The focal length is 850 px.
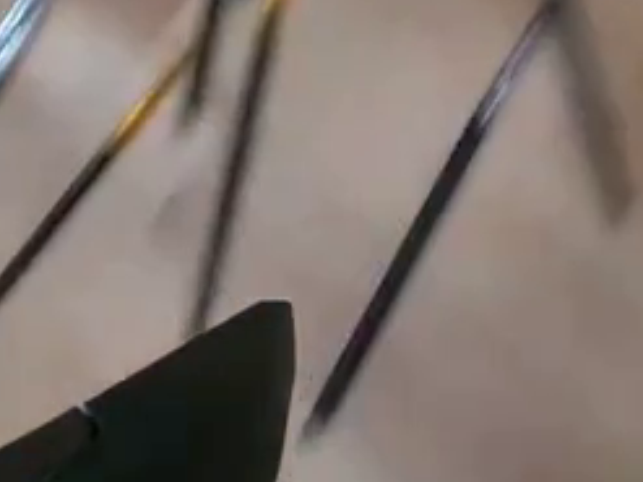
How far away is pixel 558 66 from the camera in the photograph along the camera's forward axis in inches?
9.59

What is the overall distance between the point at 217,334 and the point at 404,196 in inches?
6.37

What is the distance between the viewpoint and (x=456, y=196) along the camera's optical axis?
24.5cm

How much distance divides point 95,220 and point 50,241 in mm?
17

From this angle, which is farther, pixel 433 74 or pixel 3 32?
pixel 3 32

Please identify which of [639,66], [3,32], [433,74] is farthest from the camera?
[3,32]

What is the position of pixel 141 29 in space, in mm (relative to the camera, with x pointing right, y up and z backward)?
(-62, 75, -306)

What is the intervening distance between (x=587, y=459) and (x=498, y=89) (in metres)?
0.109

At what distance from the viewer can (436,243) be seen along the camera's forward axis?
244mm

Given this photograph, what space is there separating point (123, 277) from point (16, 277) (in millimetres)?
40

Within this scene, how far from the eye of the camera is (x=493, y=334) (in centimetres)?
23.1

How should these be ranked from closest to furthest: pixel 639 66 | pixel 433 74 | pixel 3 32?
pixel 639 66 < pixel 433 74 < pixel 3 32

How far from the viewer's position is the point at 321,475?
0.784ft

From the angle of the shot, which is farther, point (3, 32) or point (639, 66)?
point (3, 32)

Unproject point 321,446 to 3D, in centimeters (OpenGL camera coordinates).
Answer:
(0.1, -5.7, -24.1)

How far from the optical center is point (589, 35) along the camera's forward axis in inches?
9.53

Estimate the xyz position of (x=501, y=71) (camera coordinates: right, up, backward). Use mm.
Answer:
(55, 52, -250)

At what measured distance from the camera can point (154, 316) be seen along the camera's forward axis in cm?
27.2

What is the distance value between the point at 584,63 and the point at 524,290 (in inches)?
2.79

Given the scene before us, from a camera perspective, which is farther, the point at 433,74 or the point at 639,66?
the point at 433,74

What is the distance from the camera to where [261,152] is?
0.274m

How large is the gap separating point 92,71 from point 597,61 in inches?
6.94

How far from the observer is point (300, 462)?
0.242 m
